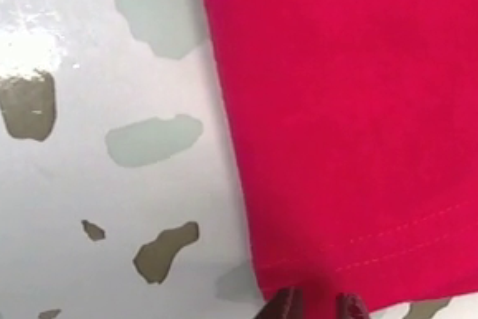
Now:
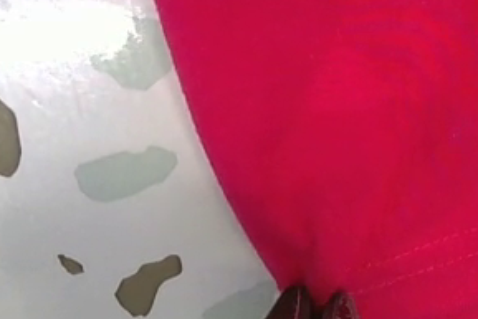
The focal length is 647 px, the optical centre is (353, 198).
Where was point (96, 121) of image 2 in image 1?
[131, 88]
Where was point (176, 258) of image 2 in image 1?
[194, 225]
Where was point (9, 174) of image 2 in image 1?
[42, 138]
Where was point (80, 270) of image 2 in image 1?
[101, 236]
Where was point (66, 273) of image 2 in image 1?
[88, 239]
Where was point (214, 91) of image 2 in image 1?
[243, 62]
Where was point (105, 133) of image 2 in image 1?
[137, 100]
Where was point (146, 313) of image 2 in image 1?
[161, 280]
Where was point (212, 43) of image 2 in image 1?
[245, 17]
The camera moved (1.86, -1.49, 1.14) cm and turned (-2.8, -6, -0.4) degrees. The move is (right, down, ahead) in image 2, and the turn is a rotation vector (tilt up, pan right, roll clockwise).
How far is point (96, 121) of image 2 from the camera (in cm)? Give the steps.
Same point in image 1: (131, 88)
Lens distortion: small
Corrected for the turn = (131, 88) rotated by (2.8, 6, 0.4) degrees = (204, 58)
Disparity in x = 204 - 96 = 108 px
Pixels from centre = 204 - 353 = -149 px
Depth = (focal length * move right - pixels from centre * move ahead) / disparity = (647 * 1.86 - (-149) * 1.14) / 108 = (1203.42 - (-169.86)) / 108 = 1373.28 / 108 = 12.7 cm
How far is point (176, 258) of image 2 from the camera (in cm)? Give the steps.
Same point in image 1: (194, 225)
Lens distortion: small
Corrected for the turn = (194, 225) rotated by (2.8, 6, 0.4) degrees = (264, 192)
Disparity in x = 264 - 176 = 88 px
Pixels from centre = 264 - 353 = -89 px
Depth = (focal length * move right - pixels from centre * move ahead) / disparity = (647 * 1.86 - (-89) * 1.14) / 88 = (1203.42 - (-101.46)) / 88 = 1304.88 / 88 = 14.8 cm
